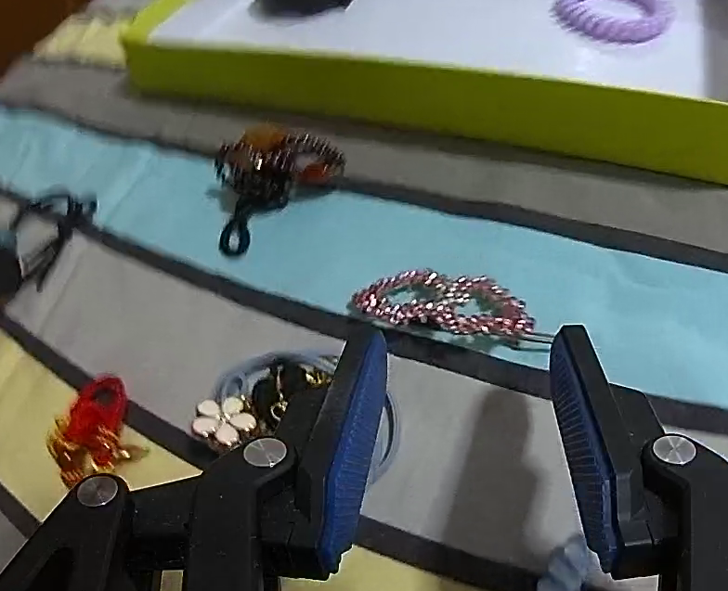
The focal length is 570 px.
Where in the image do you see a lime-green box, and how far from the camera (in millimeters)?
(432, 105), 186 millimeters

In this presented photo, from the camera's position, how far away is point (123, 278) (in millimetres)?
196

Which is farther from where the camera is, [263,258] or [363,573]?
[263,258]

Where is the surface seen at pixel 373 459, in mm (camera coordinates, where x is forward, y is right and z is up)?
(142, 1, -42)

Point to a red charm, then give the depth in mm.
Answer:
(96, 416), 151 mm

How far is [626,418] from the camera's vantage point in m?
0.085

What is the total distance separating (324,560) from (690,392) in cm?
10.4

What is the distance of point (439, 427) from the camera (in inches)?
5.60

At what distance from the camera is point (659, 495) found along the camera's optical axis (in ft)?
0.234

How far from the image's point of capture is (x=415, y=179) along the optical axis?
191 millimetres

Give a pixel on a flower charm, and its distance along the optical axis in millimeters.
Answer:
(231, 416), 145 millimeters

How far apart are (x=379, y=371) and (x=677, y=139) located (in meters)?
0.118

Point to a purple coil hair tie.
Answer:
[611, 8]

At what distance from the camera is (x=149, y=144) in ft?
0.783

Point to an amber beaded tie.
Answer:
(274,161)

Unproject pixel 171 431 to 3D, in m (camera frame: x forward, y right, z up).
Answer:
(0.159, -0.057, -0.041)

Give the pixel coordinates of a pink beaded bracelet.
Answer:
[439, 305]

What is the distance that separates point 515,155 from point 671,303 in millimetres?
75

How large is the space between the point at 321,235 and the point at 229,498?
12.1 cm

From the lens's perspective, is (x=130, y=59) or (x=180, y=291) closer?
(x=180, y=291)

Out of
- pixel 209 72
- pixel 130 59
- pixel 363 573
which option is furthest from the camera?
pixel 130 59

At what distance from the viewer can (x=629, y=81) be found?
19.3 cm

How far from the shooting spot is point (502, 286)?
0.525 feet
